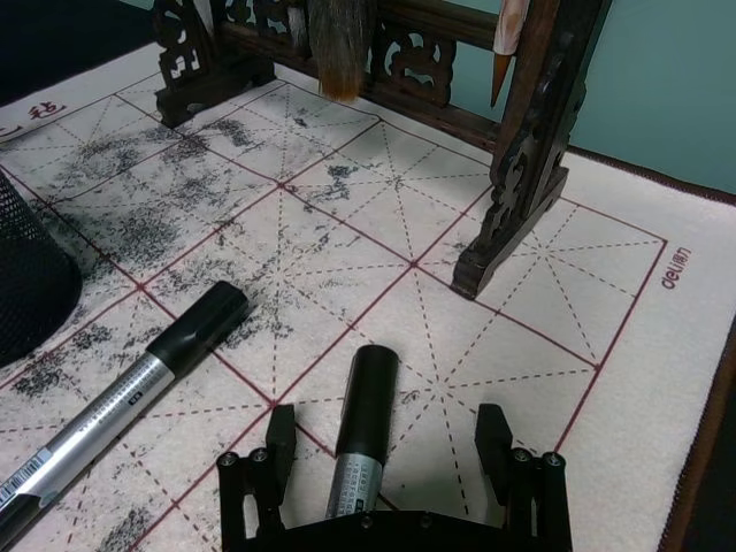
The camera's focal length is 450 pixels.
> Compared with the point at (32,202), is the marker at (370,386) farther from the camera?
Nope.
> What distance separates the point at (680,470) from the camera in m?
0.168 metres.
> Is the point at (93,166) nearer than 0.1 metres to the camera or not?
Nope.
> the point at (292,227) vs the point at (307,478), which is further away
The point at (292,227).
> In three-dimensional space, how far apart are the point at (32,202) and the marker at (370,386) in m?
0.246 metres.
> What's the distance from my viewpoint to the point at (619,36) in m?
0.257 metres.
